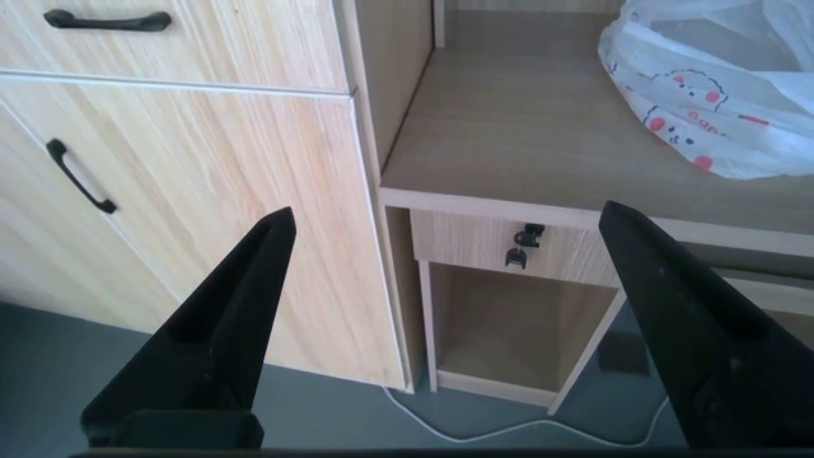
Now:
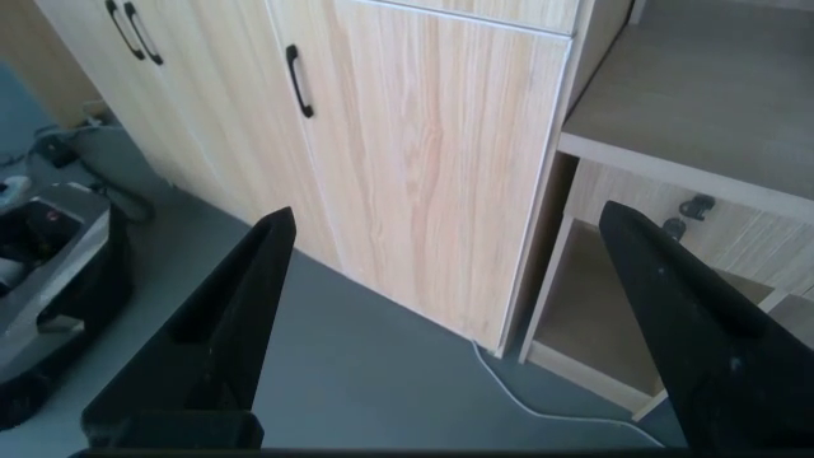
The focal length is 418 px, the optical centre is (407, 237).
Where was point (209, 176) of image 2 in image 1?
[30, 284]
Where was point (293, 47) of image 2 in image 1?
[56, 142]
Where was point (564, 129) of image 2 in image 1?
[382, 183]
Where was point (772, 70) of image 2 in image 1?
[570, 78]
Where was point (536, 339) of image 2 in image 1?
[439, 368]
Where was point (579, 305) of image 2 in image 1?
[474, 320]
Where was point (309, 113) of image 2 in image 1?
[110, 208]
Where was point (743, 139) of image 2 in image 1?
[555, 158]
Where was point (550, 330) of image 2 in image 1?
[451, 353]
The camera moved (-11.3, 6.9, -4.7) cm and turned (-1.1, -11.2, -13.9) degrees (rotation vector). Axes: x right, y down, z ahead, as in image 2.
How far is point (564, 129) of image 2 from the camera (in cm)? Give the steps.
Match in image 1: (382, 183)
Lens distortion: small
With the camera's turn undone = (382, 183) rotated by (1.1, 11.2, 13.9) degrees = (478, 180)
Disparity in x = 478 - 564 = -86 px
Pixels from centre = 478 - 407 = 71 px
Depth = (focal length · move right - pixels from centre · move ahead) / disparity = (418 · (-11.3) - 71 · (-4.7)) / (-86) = (-4723.4 - (-333.7)) / (-86) = -4389.7 / (-86) = 51.0 cm
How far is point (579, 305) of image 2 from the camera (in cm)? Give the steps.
Match in image 1: (474, 320)
Lens distortion: small
With the camera's turn undone = (474, 320) rotated by (1.1, 11.2, 13.9) degrees = (538, 340)
Disparity in x = 538 - 579 = -41 px
Pixels from centre = 538 - 407 = 131 px
Depth = (focal length · move right - pixels from centre · move ahead) / disparity = (418 · (-11.3) - 131 · (-4.7)) / (-41) = (-4723.4 - (-615.7)) / (-41) = -4107.7 / (-41) = 100.2 cm
